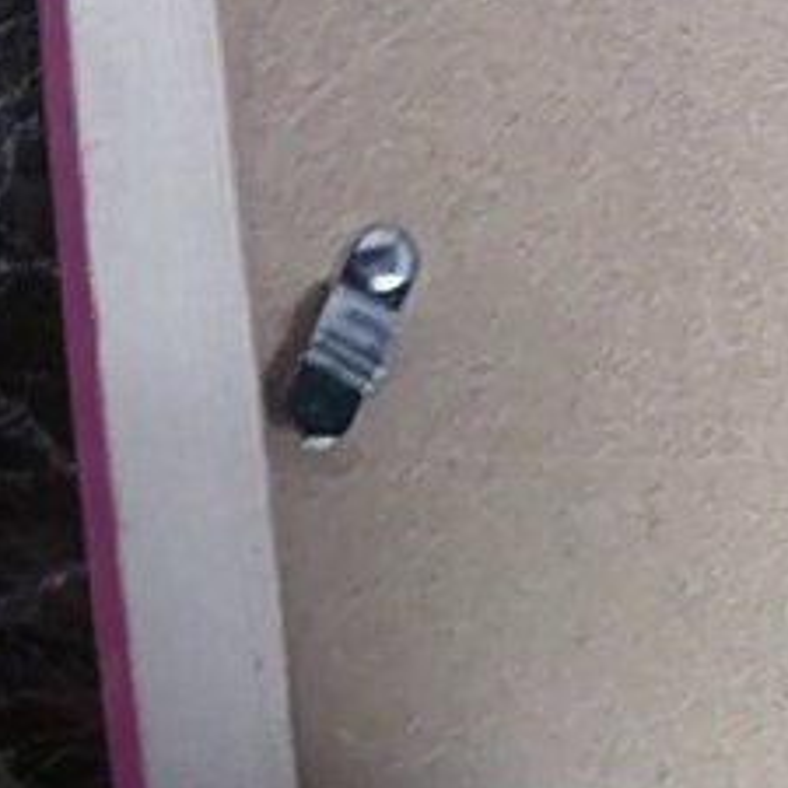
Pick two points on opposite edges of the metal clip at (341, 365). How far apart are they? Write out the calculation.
True size ≈ 2.6 cm
Edge pixels: (308, 445), (400, 229)
Size in the image = √((400 - 308)² + (445 - 229)²) = 235 px
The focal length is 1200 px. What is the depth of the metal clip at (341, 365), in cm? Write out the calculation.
Distance from the camera = focal length × true size / size in the image = 1200 × 2.6 / 235 = 13.3 cm
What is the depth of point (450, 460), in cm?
13.1
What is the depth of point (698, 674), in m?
0.139
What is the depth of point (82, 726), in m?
0.123
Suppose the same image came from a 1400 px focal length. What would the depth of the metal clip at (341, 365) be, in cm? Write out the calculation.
Distance from the camera = focal length × true size / size in the image = 1400 × 2.6 / 235 = 15.5 cm
